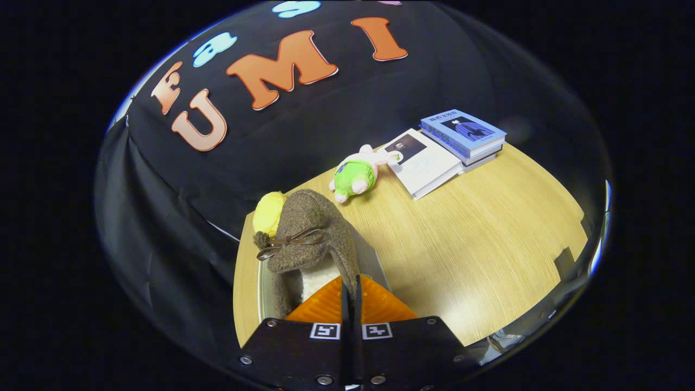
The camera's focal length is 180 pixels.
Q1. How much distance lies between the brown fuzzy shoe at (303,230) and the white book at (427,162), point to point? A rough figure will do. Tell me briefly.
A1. Estimated: 42 centimeters.

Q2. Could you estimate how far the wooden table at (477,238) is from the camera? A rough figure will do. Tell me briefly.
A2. Estimated at 31 centimeters.

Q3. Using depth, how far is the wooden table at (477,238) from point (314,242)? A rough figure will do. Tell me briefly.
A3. Roughly 34 centimeters.

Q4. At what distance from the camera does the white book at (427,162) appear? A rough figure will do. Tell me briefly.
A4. The white book at (427,162) sits about 45 centimeters away.

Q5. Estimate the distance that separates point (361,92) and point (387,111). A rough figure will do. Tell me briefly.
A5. Around 15 centimeters, point to point.

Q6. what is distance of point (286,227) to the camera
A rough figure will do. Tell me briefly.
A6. That's 17 centimeters.

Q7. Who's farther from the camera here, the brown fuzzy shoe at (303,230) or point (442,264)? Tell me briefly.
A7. Point (442,264) lies farther out.

